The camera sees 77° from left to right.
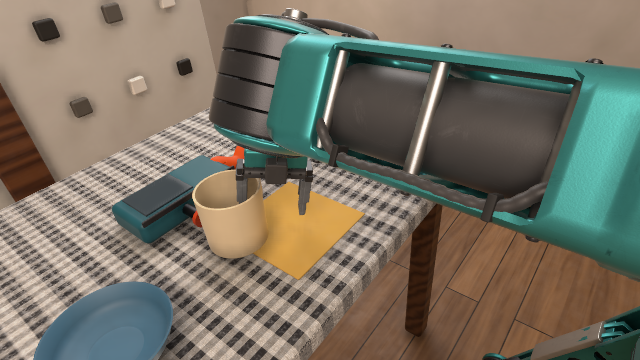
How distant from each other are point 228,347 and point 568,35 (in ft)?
6.76

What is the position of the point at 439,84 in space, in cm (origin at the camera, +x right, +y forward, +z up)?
(5.4, 18.3, 4.3)

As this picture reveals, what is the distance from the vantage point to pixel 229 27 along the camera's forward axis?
25.3 centimetres

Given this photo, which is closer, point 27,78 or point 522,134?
point 522,134

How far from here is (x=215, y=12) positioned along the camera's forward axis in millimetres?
2869

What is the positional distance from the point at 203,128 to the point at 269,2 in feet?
7.08

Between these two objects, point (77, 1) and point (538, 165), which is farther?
point (77, 1)

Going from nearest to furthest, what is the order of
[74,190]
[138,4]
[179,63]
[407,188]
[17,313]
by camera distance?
1. [407,188]
2. [17,313]
3. [74,190]
4. [138,4]
5. [179,63]

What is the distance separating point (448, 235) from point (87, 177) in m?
1.34

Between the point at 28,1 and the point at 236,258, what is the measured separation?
1022 mm

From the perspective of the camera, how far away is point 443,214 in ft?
5.93

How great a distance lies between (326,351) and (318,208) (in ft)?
2.43

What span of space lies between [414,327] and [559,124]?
1.27 metres

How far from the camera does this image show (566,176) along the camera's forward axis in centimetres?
14.5

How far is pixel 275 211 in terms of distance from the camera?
767 millimetres

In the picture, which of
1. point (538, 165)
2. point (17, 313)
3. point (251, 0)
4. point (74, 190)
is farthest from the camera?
point (251, 0)

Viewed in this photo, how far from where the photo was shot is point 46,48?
1192 mm

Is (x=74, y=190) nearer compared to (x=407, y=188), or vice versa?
(x=407, y=188)

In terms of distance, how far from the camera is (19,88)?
3.838 feet

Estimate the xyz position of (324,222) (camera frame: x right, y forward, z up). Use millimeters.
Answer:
(8, 731, -77)

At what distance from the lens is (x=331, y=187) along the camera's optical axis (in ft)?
2.70

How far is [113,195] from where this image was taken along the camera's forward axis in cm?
85.7

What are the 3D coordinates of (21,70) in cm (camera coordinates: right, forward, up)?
(-85.9, 116.0, 31.5)
